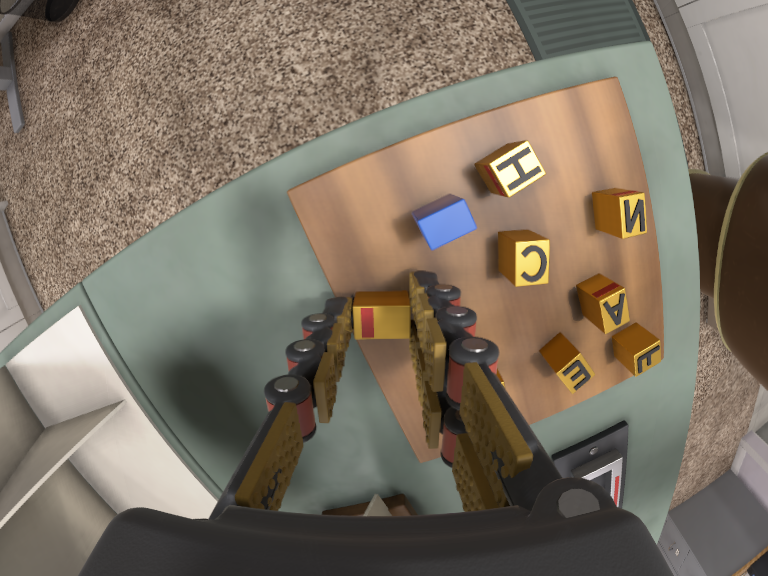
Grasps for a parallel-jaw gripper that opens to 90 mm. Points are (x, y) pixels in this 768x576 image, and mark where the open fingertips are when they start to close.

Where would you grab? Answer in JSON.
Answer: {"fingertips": [[459, 122], [539, 211]]}

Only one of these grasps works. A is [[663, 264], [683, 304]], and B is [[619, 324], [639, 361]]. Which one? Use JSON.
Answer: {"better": "B", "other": "misses"}

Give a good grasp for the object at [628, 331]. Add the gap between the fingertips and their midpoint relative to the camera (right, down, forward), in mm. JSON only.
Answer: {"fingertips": [[601, 389], [657, 294]], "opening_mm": 74, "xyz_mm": [162, 36, 197]}

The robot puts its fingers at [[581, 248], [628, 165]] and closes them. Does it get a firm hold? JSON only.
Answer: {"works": true}

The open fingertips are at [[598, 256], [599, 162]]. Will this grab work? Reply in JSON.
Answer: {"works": true}

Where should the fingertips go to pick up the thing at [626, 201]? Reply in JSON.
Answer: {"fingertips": [[605, 247], [612, 170]]}

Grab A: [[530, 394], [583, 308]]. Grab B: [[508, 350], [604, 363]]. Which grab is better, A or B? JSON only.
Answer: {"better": "B", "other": "blocked"}

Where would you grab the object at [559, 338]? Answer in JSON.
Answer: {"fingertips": [[535, 377], [586, 334]]}

